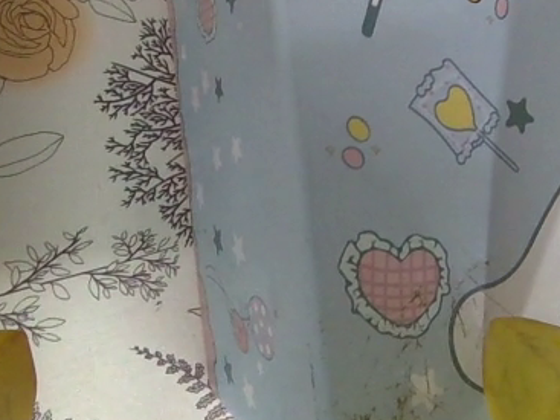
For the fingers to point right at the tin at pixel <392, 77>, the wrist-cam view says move up.
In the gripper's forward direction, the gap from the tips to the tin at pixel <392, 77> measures 1.8 cm.
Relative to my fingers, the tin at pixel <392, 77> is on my right.
